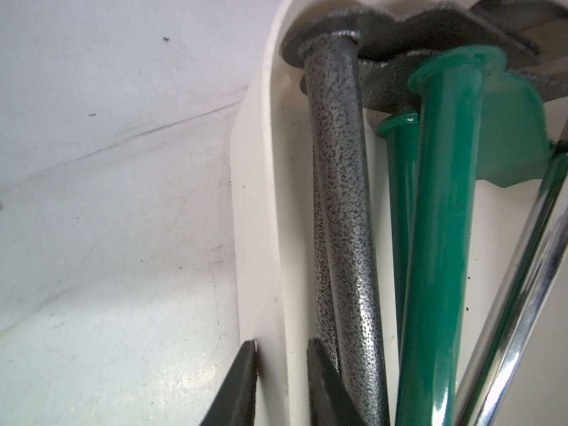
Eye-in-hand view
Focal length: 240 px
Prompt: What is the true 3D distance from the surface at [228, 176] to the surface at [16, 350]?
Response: 12.1 centimetres

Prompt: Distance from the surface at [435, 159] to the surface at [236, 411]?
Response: 11.1 centimetres

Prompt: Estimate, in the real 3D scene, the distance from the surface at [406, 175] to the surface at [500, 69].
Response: 6.0 centimetres

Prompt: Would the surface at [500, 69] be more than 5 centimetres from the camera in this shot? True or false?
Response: true

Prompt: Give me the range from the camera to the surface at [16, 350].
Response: 9.9 centimetres

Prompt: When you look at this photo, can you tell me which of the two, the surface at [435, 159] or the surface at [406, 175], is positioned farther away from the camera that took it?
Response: the surface at [406, 175]

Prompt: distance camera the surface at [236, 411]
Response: 6.0 centimetres

